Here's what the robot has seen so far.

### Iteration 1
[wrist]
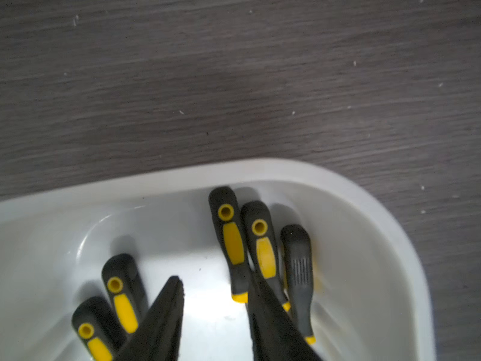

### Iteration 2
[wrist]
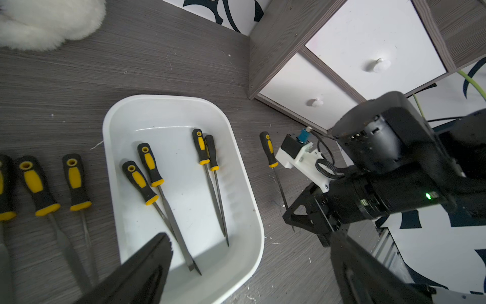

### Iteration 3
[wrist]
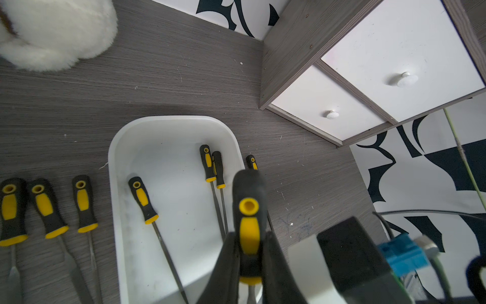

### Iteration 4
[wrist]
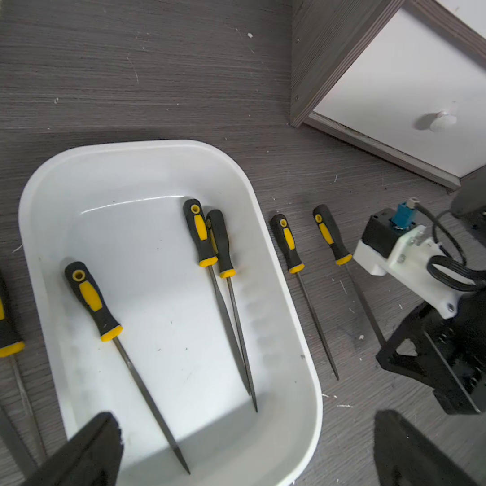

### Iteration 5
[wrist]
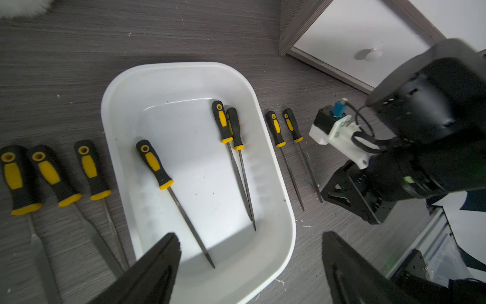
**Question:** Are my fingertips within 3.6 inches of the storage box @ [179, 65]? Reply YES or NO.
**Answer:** NO

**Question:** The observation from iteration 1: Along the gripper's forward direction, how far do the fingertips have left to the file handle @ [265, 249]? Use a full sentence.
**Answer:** The approach depth from the fingertips to the file handle @ [265, 249] is about 0.6 inches.

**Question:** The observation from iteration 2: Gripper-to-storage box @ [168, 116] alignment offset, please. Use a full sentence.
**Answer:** For a straight-on approach to the storage box @ [168, 116], shift the end effector 4.9 inches left and 0.3 inches up.

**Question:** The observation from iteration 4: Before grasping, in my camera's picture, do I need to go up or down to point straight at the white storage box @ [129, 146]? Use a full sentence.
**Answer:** For the jaws to point directly at the white storage box @ [129, 146], the camera frame direction is up.

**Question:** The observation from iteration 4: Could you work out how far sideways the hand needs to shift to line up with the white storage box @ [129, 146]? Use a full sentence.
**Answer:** Laterally, the white storage box @ [129, 146] lies away from the gripper tips by 3.2 inches left.

